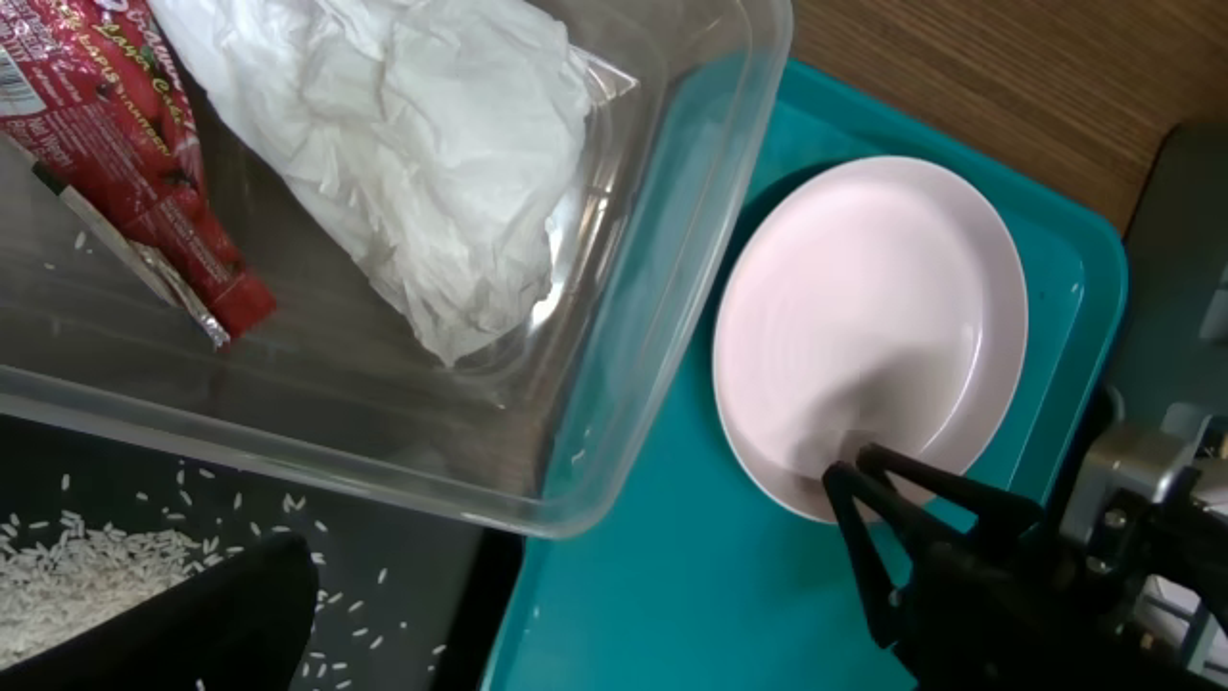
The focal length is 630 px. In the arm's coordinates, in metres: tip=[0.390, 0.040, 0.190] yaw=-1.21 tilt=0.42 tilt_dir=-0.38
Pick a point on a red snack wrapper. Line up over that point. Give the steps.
Red snack wrapper: pixel (96, 112)
Going straight down, the gripper lands at: (490, 359)
Offset right in the image ≈ -0.122 m
Offset up in the image ≈ 0.090 m
Image right, in the arm's axes = (cos(yaw), sin(yaw)) = (cos(-1.21), sin(-1.21)) = (0.353, -0.936)
Image up, in the arm's axes = (-sin(yaw), cos(yaw)) = (0.936, 0.353)
Move = offset right × image right + offset up × image up = -0.122 × (0.353, -0.936) + 0.090 × (0.936, 0.353) = (0.041, 0.146) m
Goal = tip + move = (0.390, 0.040) + (0.041, 0.146) = (0.431, 0.186) m
Distance to move = √(0.041² + 0.146²) = 0.152 m
Lined up before the move (within 0.02 m)? 0.152 ≥ 0.02, so no
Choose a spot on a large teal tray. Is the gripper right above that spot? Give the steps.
Large teal tray: pixel (697, 595)
Going straight down, the gripper lands at: (490, 359)
Offset right in the image ≈ 0.106 m
Offset up in the image ≈ -0.133 m
Image right, in the arm's axes = (cos(yaw), sin(yaw)) = (cos(-1.21), sin(-1.21)) = (0.353, -0.936)
Image up, in the arm's axes = (-sin(yaw), cos(yaw)) = (0.936, 0.353)
Move = offset right × image right + offset up × image up = 0.106 × (0.353, -0.936) + (-0.133) × (0.936, 0.353) = (-0.087, -0.146) m
Goal = tip + move = (0.390, 0.040) + (-0.087, -0.146) = (0.303, -0.106) m
Distance to move = √((-0.087)² + (-0.146)²) = 0.170 m
Lined up (within 0.02 m)? 0.170 ≥ 0.02, so no
